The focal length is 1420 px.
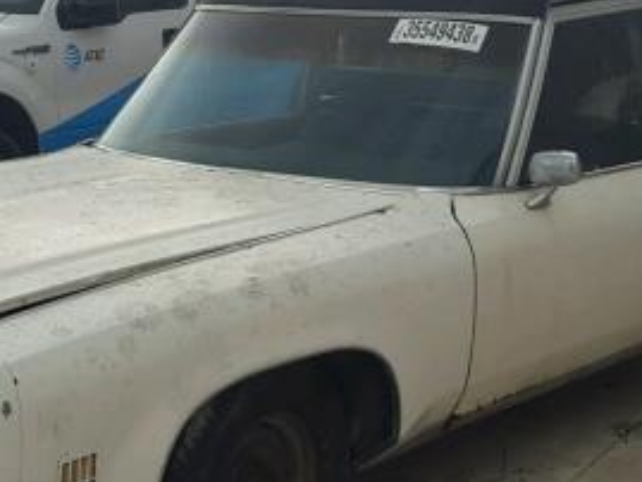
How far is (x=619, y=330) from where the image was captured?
4.64 m

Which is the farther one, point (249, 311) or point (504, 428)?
point (504, 428)

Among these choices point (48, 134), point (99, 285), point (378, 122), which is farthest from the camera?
point (48, 134)

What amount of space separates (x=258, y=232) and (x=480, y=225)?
2.26 ft

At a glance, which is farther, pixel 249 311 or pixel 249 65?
pixel 249 65

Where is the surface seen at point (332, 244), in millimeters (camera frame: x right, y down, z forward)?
(31, 9, 3762)

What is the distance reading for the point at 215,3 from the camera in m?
5.16

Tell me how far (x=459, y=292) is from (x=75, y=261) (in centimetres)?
111

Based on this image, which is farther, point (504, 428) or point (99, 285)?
point (504, 428)

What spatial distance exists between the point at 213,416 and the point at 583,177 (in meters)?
1.64

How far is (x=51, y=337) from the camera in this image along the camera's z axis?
10.2 feet

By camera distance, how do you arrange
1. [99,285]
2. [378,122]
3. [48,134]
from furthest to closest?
[48,134], [378,122], [99,285]

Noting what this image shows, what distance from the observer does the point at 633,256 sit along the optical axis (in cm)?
458

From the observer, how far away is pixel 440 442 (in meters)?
5.01

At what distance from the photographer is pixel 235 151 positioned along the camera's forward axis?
183 inches

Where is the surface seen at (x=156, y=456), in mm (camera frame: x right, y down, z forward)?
(-375, 491, 3264)

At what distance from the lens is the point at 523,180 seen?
4261 mm

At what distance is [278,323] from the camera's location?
11.4 ft

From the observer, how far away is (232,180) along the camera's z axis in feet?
14.4

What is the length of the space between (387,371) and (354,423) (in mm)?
207

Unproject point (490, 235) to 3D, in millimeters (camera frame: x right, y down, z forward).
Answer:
(485, -18, 4090)

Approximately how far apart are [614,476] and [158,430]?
1998 mm

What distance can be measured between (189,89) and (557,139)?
1.33 m
